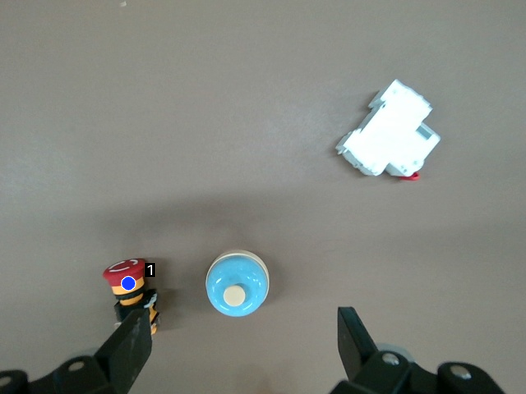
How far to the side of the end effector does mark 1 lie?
0.116 m to the left
